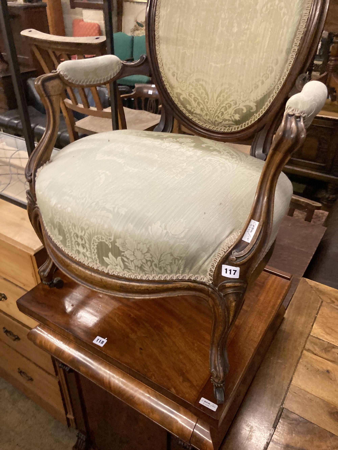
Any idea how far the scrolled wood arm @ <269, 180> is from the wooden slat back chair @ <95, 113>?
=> 4.6 feet or so.
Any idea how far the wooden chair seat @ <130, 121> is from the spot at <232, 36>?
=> 4.2 feet or so.
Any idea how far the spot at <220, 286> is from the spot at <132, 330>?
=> 1.1 feet or so.
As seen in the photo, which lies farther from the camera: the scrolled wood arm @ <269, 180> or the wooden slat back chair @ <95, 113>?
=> The farther one is the wooden slat back chair.
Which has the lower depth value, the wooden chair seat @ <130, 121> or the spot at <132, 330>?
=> The nearer one is the spot at <132, 330>.
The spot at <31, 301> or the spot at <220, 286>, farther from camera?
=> The spot at <31, 301> is more distant.
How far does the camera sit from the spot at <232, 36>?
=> Roughly 4.0 feet from the viewpoint.
